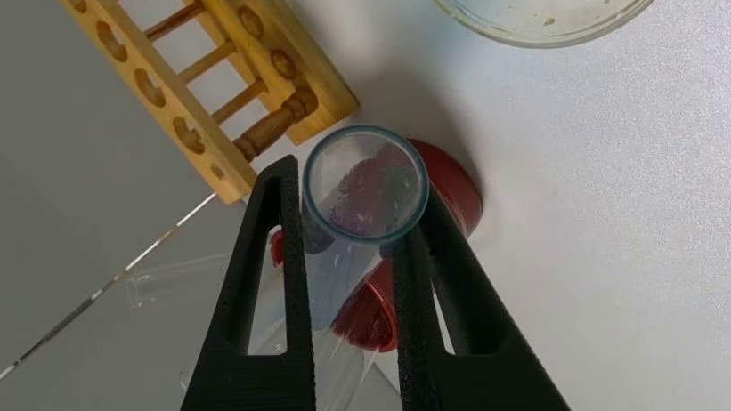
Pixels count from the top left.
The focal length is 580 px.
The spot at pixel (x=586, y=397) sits 376 millimetres from the camera.
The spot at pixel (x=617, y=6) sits 194 millimetres from the camera.
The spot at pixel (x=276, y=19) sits 301 millimetres from the camera.
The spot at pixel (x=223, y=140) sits 272 millimetres from the camera.
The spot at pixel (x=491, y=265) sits 347 millimetres from the camera.
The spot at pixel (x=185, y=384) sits 454 millimetres from the camera.
